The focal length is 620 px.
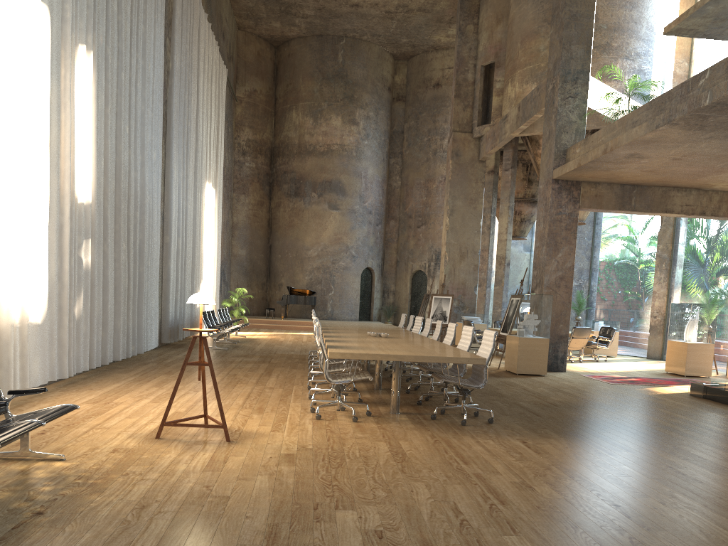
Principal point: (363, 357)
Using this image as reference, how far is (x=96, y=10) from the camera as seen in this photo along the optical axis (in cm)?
861

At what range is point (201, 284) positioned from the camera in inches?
700

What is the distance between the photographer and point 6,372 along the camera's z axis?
6465mm

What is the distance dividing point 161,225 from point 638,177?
976cm

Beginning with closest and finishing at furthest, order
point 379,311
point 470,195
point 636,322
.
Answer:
point 470,195
point 379,311
point 636,322

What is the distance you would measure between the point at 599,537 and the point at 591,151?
8.84 meters

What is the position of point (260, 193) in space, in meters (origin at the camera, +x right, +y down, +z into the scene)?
(-4.31, -6.83, 26.04)

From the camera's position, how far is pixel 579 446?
5.96 m

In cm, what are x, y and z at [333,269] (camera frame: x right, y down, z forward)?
(-126, -359, 2555)

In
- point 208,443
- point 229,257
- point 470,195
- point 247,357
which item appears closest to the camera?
point 208,443

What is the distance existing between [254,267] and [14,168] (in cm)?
1988

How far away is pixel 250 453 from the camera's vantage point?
5.08 m

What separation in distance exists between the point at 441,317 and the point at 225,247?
9810 mm

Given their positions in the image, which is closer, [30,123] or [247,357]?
[30,123]

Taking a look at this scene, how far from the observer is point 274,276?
26.5 m

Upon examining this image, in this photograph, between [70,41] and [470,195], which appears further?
[470,195]

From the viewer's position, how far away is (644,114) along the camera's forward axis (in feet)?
31.2

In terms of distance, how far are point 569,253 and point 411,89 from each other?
55.3 ft

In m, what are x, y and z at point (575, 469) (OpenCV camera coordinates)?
(1.73, 0.92, 5.11)

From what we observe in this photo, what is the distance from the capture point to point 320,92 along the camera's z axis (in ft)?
81.6

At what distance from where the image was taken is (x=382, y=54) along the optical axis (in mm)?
25647

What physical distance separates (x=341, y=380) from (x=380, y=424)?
0.61 metres

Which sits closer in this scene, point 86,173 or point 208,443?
point 208,443
